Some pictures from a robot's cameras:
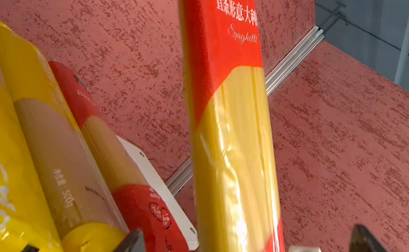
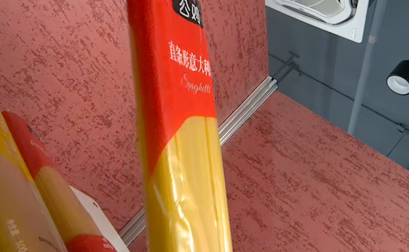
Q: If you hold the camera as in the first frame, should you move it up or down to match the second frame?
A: up
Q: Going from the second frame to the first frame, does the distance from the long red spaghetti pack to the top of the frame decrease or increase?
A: decrease
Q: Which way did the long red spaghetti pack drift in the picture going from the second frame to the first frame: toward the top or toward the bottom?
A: toward the top
